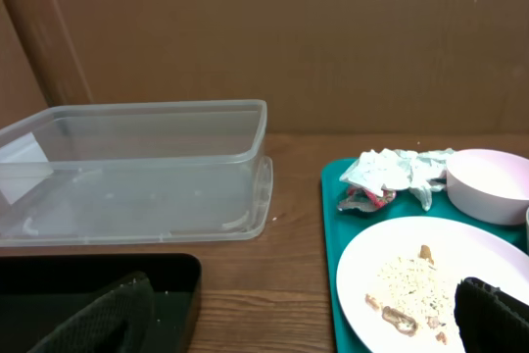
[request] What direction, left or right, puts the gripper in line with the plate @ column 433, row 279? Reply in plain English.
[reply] Right for the plate @ column 433, row 279.
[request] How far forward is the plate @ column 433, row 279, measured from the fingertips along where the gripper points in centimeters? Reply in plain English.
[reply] 15.1 centimeters from the fingertips.
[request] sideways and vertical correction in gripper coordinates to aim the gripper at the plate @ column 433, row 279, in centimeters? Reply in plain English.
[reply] It's 11.8 centimeters right and 14.1 centimeters down.
